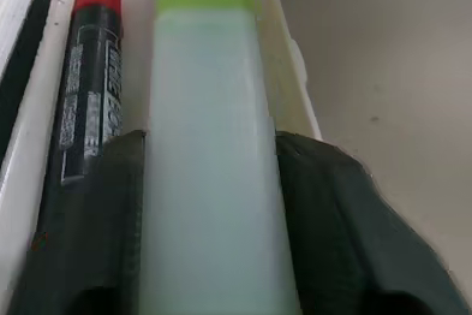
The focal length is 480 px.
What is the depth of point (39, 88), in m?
0.149
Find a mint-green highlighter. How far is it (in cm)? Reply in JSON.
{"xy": [219, 305], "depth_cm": 7.2}
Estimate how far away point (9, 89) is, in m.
0.138
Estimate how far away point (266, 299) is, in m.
0.072
